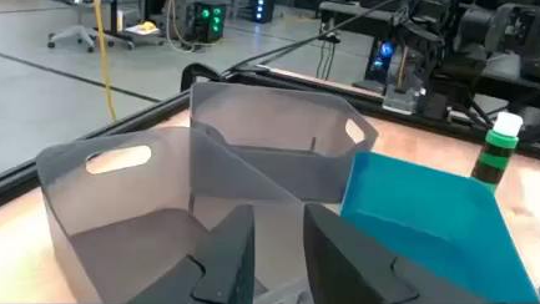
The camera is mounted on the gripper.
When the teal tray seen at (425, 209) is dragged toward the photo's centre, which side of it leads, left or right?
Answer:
left
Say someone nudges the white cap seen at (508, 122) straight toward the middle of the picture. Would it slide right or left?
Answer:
left
